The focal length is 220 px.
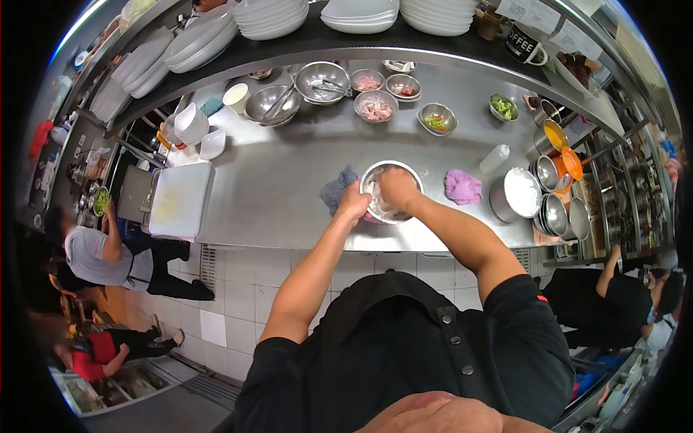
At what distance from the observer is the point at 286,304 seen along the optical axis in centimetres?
39.2

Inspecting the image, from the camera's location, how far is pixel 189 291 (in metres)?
1.656

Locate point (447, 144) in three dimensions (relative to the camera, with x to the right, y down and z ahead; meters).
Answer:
(0.392, -0.317, 0.849)

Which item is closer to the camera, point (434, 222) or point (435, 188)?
point (434, 222)

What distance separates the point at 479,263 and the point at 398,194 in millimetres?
249

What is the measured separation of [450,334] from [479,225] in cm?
23.5

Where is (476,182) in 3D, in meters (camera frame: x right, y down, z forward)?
(0.474, -0.141, 0.765)

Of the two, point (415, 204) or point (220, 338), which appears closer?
point (415, 204)

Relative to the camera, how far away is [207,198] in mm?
833

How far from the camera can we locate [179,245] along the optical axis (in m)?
1.686

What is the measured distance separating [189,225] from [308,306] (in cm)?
76.8

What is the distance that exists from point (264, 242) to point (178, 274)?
5.969ft

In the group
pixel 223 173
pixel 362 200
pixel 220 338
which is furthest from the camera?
pixel 220 338

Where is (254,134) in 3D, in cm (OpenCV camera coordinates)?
(-46.9, -39.4, 90.5)

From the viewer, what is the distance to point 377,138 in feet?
2.818

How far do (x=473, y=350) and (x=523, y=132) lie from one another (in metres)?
1.231

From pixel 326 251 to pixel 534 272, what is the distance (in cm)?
220.0

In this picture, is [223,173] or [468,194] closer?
[468,194]

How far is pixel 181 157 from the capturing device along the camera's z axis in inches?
35.83

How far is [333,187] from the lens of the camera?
761 millimetres

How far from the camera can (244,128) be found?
0.922m

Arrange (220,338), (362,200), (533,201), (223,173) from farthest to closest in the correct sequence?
(220,338)
(223,173)
(533,201)
(362,200)

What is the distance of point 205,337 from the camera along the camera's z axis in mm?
1513
